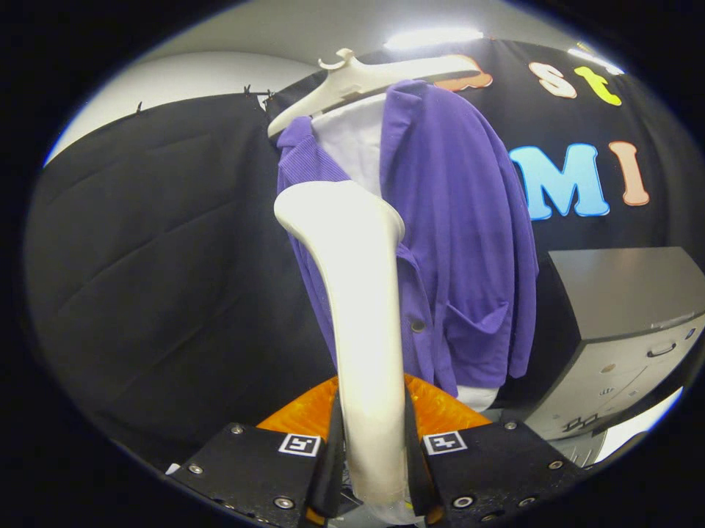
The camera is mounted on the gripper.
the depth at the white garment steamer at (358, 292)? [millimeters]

111 millimetres

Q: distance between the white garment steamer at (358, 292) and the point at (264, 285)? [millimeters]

863 millimetres

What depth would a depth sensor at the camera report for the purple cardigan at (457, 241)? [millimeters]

284 millimetres

